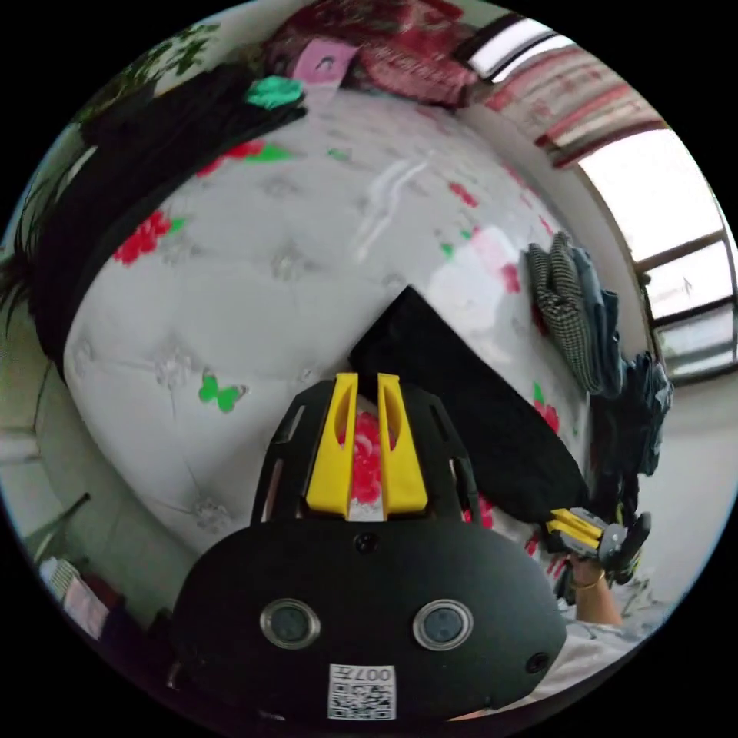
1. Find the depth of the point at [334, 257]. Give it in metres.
The camera is 0.199 metres from the point at [334, 257].
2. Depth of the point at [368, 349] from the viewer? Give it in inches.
It's about 7.8 inches away.
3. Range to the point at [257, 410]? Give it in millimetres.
Roughly 152 millimetres.
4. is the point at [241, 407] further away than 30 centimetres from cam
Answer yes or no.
no
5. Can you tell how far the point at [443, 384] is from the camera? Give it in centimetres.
Looks like 22.4 centimetres.
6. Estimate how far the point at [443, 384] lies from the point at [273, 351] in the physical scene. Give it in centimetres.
I'd say 16.9 centimetres.
